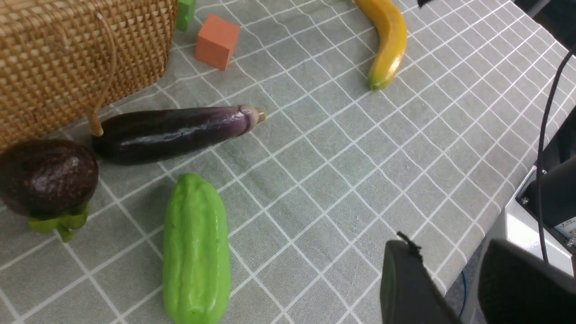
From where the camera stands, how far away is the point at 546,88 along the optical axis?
2.225ft

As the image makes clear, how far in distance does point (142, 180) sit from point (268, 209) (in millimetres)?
114

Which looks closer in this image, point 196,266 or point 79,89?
point 196,266

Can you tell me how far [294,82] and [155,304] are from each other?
0.288m

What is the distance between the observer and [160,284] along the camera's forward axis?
310mm

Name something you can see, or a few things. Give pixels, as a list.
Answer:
- black cable [542, 134]

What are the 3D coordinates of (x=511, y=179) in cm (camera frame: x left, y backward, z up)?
(-28.2, -52.2, -1.6)

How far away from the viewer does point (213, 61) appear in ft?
1.396

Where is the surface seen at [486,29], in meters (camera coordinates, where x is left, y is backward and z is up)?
(-0.339, -0.708, 0.238)

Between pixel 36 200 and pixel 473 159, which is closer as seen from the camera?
pixel 36 200

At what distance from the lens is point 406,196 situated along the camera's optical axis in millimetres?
445

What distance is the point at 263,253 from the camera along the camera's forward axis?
35.5cm

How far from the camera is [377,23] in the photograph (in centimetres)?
56.2

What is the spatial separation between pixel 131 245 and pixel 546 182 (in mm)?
507

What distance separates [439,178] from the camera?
0.477 metres

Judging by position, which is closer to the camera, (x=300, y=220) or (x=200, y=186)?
(x=200, y=186)

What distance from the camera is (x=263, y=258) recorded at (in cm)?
35.2

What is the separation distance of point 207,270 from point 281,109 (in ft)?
0.726
